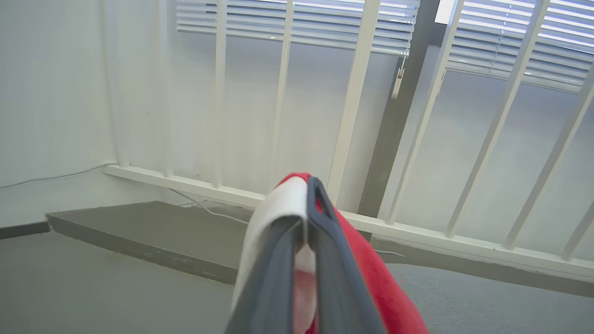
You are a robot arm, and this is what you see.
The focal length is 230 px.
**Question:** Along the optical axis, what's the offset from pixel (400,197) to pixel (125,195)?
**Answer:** about 24.4 cm

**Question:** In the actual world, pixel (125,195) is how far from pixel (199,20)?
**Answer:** about 74.1 cm

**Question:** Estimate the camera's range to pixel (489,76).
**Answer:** about 60.5 cm

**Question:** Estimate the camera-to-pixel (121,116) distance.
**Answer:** about 79.6 cm

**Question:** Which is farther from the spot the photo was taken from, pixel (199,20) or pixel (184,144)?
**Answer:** pixel (184,144)

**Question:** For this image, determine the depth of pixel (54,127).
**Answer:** about 72.8 cm

